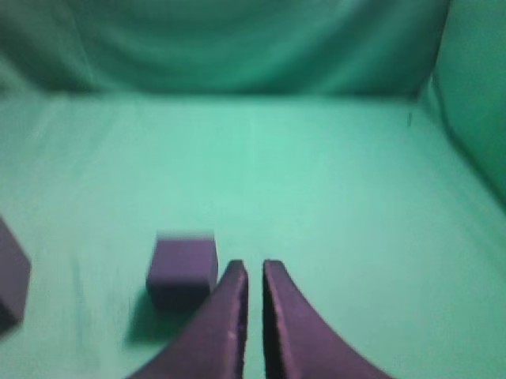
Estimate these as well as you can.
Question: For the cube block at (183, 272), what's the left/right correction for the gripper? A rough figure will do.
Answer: Left 6 cm.

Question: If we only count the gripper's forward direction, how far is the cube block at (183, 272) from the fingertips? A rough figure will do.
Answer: 17 cm.

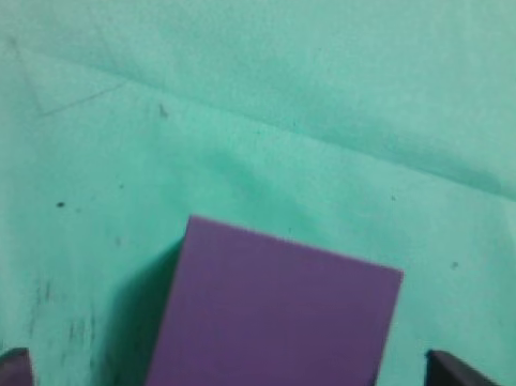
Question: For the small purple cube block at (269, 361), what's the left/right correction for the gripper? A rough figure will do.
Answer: Right 1 cm.

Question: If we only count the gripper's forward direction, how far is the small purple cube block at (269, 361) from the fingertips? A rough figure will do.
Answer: 1 cm.

